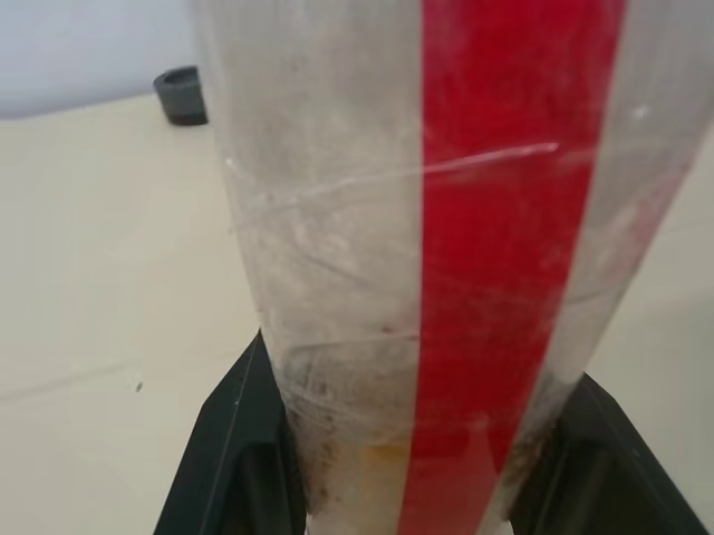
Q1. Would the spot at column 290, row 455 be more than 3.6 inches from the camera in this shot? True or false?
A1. False.

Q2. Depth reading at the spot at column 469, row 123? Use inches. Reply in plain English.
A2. The spot at column 469, row 123 is at a depth of 2.8 inches.

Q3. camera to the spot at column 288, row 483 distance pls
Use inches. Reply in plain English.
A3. Relative to the camera, the spot at column 288, row 483 sits at a depth of 2.5 inches.

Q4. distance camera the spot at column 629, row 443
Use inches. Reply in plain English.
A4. The range from the camera to the spot at column 629, row 443 is 2.5 inches.

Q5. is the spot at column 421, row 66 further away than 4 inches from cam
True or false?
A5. False.

